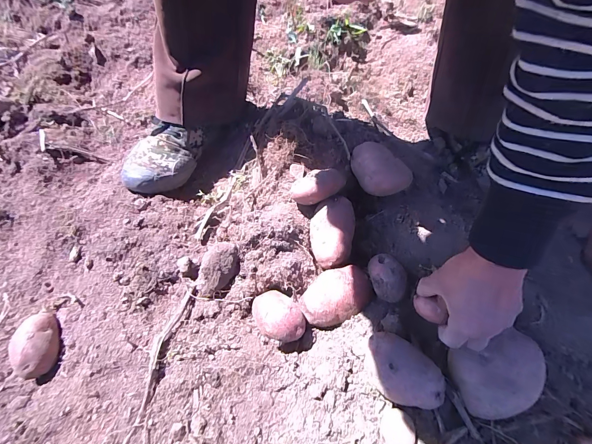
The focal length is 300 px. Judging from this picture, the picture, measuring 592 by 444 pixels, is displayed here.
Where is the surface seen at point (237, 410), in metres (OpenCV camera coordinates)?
(-0.060, 0.193, 0.305)

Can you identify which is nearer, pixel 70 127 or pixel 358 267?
pixel 358 267

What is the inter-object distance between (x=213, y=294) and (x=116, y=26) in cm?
73.0

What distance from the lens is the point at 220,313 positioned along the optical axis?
1.180ft

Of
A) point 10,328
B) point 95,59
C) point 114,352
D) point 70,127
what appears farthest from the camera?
point 95,59

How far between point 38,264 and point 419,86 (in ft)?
2.38

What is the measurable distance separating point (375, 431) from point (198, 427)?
17.3 cm

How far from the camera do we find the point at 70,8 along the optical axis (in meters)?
0.79

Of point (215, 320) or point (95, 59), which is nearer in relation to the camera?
point (215, 320)

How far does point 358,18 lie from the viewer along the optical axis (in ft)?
2.36

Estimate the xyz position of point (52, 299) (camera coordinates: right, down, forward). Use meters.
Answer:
(-0.312, 0.100, 0.377)

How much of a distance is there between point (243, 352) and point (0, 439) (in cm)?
24.4

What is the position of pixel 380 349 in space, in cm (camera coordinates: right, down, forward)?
(8.7, 13.1, 31.3)

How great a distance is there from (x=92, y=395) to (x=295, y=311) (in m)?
0.23

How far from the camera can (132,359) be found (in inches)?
12.53

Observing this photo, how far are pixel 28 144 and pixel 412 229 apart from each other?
24.06 inches

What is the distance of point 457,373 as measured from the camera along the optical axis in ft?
1.11

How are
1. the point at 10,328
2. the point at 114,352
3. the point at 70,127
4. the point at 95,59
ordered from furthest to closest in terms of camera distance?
the point at 95,59 > the point at 70,127 > the point at 10,328 > the point at 114,352

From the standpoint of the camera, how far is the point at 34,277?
1.290ft

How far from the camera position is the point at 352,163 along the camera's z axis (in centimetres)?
44.5

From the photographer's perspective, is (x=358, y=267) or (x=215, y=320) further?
(x=358, y=267)

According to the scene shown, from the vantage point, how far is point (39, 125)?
0.52m

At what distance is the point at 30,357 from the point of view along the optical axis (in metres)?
0.32
